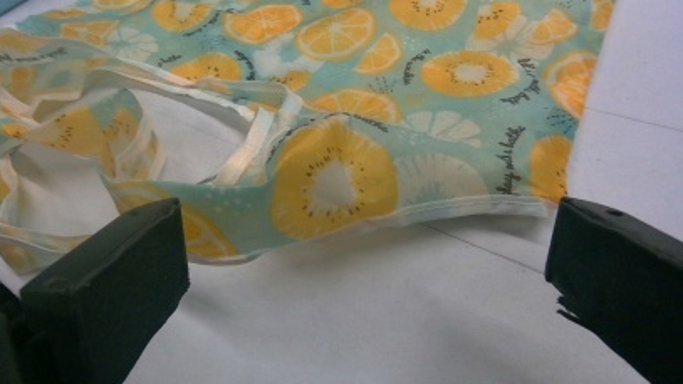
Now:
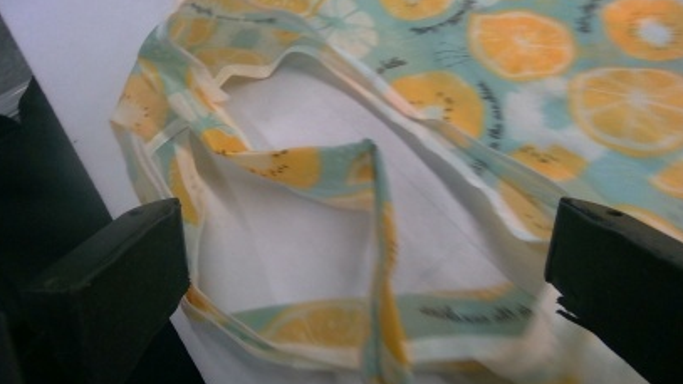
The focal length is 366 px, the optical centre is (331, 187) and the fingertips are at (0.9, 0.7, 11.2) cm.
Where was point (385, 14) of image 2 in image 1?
[164, 32]
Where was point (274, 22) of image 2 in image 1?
[65, 52]
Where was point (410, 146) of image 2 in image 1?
[189, 104]
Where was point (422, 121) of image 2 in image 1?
[195, 86]
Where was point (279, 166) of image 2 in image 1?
[65, 130]
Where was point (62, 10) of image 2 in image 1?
out of view
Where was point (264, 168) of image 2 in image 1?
[55, 137]
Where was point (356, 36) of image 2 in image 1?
[138, 48]
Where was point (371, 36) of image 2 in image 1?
[153, 46]
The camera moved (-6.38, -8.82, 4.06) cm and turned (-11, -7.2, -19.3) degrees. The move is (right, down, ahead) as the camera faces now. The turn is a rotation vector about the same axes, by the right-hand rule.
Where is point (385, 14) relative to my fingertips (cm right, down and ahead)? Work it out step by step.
Same point in image 1: (164, 32)
Lens distortion: small
Without the rotation = (164, 32) rotated by (11, 7.2, 19.3) degrees = (276, -94)
Disparity in x = 276 - 385 = -109 px
Pixels from centre = 276 - 331 = -55 px
Depth = (focal length * move right - pixels from centre * move ahead) / disparity = (366 * (-6.38) - (-55) * 4.06) / (-109) = (-2335.08 - (-223.3)) / (-109) = -2111.78 / (-109) = 19.4 cm
Right of the camera = (x - centre x) * depth / focal length = (385 - 331) * 19.4 / 366 = 2.9 cm
Down from the camera = (y - centre y) * depth / focal length = (14 - 187) * 19.4 / 366 = -9.2 cm
Offset = (right, down, depth) - fingertips = (2.9, -9.2, 19.4) - (0.9, 0.7, 11.2) = (2.0, -9.9, 8.2) cm
Would the fingertips close on that exact spot? no
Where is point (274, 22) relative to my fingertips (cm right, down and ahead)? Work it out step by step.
Same point in image 1: (65, 52)
Lens distortion: small
Without the rotation = (65, 52) rotated by (11, 7.2, 19.3) degrees = (175, -100)
Disparity in y = -100 - 22 = -122 px
Pixels from centre = -100 - 187 = -287 px
Depth = (focal length * move down - pixels from centre * move ahead) / disparity = (366 * (-8.82) - (-287) * 4.06) / (-122) = (-3228.12 - (-1165.22)) / (-122) = -2062.9 / (-122) = 16.9 cm
Right of the camera = (x - centre x) * depth / focal length = (274 - 331) * 16.9 / 366 = -2.6 cm
Down from the camera = (y - centre y) * depth / focal length = (22 - 187) * 16.9 / 366 = -7.6 cm
Offset = (right, down, depth) - fingertips = (-2.6, -7.6, 16.9) - (0.9, 0.7, 11.2) = (-3.5, -8.3, 5.7) cm
Would the fingertips close on that exact spot? no
